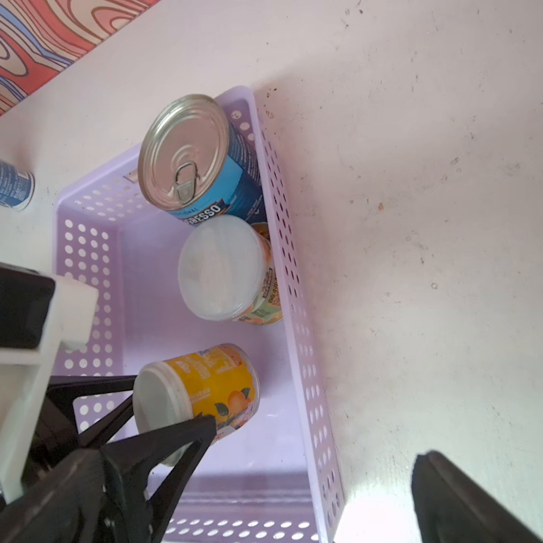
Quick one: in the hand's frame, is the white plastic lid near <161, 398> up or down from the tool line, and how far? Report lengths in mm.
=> 73 mm down
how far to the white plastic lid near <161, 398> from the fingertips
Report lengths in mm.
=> 144 mm
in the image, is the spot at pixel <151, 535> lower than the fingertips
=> yes
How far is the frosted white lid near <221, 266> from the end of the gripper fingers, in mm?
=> 166 mm
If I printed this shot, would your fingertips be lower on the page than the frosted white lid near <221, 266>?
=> yes
